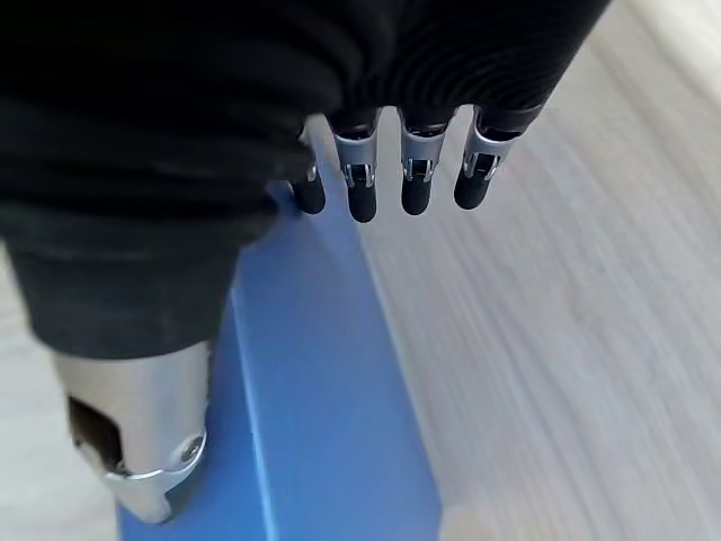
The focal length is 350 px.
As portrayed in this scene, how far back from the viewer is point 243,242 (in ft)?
0.201

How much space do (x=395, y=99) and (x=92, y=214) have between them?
0.210 feet

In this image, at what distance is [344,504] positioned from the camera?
11.3cm

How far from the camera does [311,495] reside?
0.096 meters

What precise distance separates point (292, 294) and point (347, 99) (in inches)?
2.45

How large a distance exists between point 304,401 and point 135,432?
0.050m

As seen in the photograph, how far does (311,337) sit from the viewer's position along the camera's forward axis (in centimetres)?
12.1

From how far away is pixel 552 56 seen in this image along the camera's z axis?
0.068 m

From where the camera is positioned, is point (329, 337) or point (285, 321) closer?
point (285, 321)

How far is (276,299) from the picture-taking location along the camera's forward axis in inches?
4.31

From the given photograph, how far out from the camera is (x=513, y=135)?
0.117 m

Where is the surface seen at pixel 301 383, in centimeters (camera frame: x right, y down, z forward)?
(-1.3, 3.0, 11.0)

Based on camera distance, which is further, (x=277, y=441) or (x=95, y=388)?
(x=277, y=441)

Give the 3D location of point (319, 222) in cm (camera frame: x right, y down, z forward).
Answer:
(-1.1, -3.2, 17.2)

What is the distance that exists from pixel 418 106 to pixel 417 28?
0.022 meters

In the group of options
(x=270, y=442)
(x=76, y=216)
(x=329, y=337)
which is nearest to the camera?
(x=76, y=216)

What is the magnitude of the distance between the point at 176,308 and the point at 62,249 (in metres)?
0.017

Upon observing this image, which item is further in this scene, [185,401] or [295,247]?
[295,247]

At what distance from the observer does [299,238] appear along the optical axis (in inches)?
5.61

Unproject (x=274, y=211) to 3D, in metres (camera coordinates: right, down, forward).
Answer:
(-0.013, -0.014, 0.065)

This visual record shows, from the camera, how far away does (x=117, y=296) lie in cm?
5.2

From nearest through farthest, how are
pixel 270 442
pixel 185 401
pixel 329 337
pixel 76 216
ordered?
pixel 76 216 < pixel 185 401 < pixel 270 442 < pixel 329 337

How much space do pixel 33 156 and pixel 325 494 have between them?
0.102m
